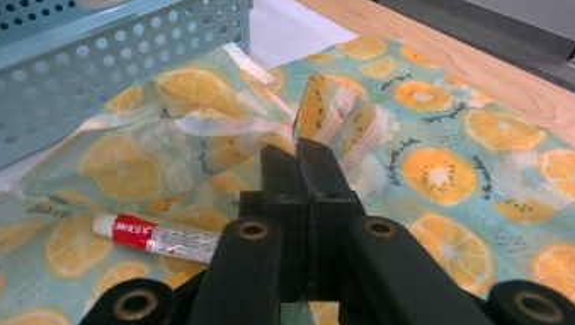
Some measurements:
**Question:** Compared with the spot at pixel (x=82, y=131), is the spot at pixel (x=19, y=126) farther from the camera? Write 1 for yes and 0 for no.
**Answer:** 1

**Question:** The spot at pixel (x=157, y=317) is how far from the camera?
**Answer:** ~0.055 m

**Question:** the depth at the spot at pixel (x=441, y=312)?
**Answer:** ~0.054 m

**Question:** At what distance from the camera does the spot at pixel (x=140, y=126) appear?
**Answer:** ~0.187 m

